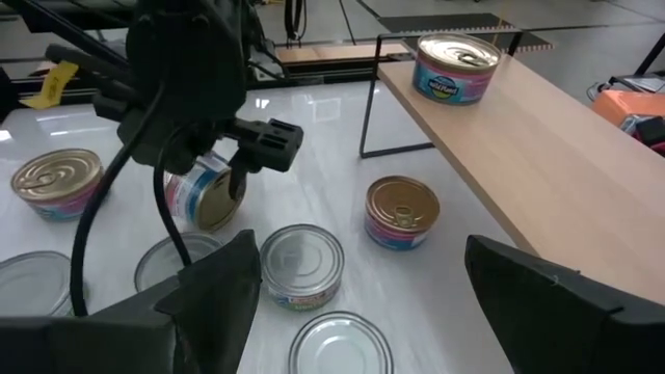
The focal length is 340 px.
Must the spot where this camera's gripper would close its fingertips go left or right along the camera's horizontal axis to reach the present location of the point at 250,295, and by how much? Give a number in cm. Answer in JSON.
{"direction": "left", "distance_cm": 3.4}

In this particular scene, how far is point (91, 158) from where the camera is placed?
16.06 inches

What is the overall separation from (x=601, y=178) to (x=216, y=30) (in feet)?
1.025

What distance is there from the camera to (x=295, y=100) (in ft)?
2.055

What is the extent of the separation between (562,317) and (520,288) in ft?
0.042

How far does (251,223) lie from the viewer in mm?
412

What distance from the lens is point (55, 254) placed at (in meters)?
0.322

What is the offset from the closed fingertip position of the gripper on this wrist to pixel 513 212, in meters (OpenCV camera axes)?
(0.119, -0.001, 0.138)

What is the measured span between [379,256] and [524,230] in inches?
7.21

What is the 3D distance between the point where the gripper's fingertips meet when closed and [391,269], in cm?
28.4

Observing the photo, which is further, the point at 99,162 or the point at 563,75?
the point at 563,75

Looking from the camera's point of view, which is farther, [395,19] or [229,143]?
[395,19]

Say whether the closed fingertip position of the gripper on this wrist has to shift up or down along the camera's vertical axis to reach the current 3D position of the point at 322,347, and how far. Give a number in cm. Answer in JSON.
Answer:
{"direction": "down", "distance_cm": 11.4}

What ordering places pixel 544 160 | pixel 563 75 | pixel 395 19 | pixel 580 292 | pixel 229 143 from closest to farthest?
1. pixel 580 292
2. pixel 544 160
3. pixel 229 143
4. pixel 563 75
5. pixel 395 19

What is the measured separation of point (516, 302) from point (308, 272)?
26.7 centimetres

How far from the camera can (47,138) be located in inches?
19.81

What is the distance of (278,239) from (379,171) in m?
0.204

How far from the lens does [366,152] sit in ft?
1.699

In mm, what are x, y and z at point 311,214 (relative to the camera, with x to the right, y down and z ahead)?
(-34, 32, 429)

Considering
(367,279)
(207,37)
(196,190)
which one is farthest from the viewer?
(367,279)

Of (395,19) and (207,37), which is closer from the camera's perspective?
(207,37)

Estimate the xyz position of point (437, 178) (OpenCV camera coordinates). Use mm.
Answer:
(148, -16, 498)

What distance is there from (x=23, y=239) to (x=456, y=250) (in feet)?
1.628

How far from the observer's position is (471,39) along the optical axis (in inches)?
14.60

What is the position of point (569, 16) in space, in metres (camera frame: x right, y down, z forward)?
(2.732, -2.041, 3.936)

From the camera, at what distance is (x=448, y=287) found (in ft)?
1.208

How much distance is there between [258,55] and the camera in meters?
0.663
